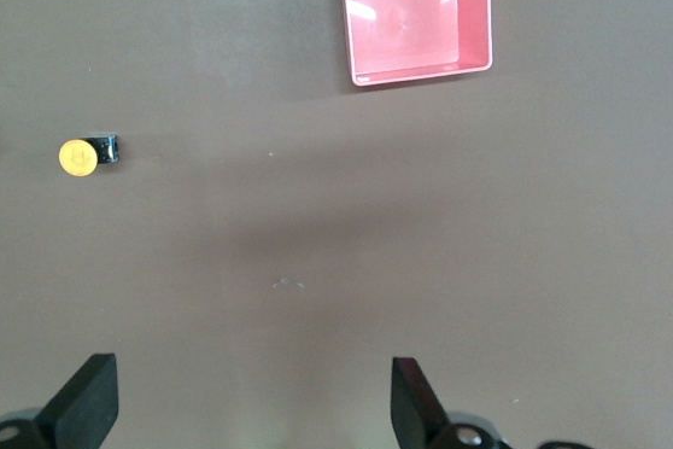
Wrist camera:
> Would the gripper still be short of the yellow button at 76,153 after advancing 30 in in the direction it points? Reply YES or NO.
NO.
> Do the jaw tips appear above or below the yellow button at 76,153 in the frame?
The jaw tips appear below the yellow button at 76,153 in the frame.
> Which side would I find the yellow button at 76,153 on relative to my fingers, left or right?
My answer: left.
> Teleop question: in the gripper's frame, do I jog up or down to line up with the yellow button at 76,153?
The gripper should go up.
